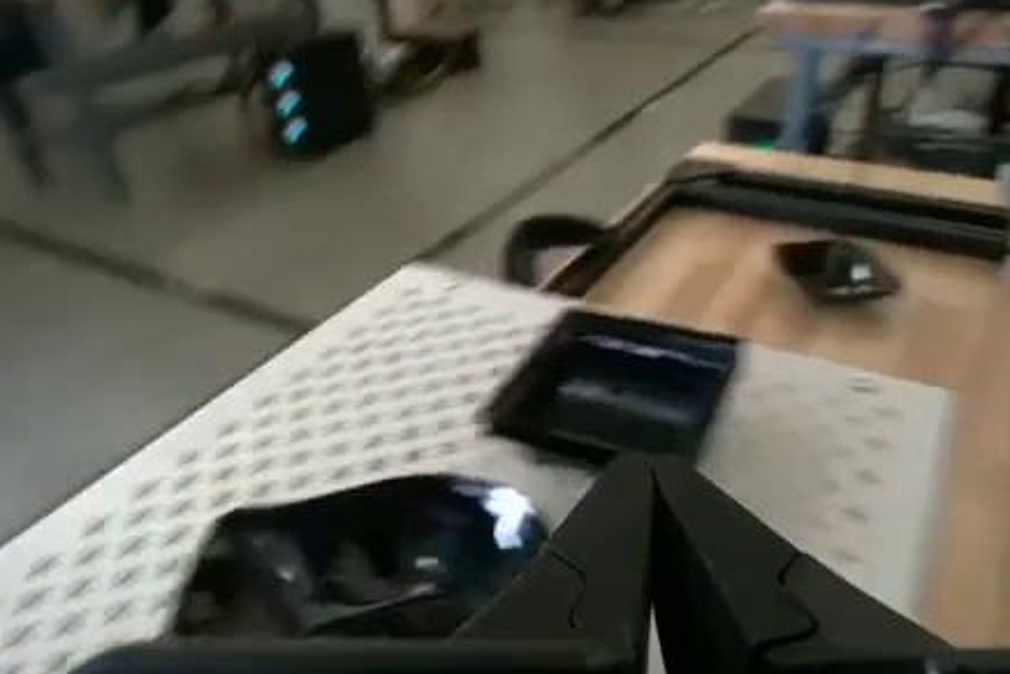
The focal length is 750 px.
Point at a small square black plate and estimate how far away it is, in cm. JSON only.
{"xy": [615, 390], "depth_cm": 24.4}
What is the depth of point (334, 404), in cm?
26.1
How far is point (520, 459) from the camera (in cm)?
23.1
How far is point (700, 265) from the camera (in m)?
0.66
